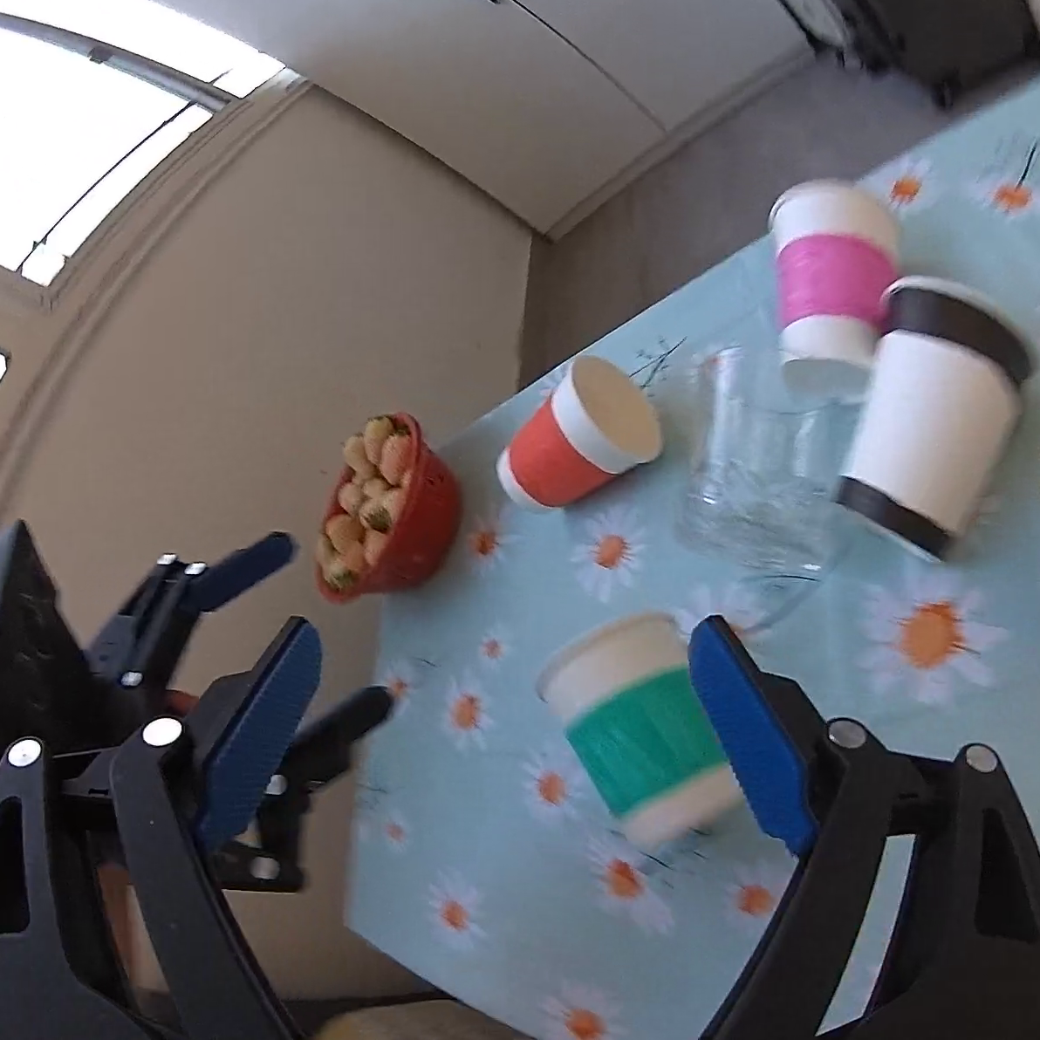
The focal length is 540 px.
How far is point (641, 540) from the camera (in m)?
0.311
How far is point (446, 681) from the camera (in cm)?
40.7
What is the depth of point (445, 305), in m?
1.181
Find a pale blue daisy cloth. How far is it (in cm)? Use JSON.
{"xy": [494, 876], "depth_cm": 28.0}
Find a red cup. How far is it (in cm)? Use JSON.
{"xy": [595, 427], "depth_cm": 29.4}
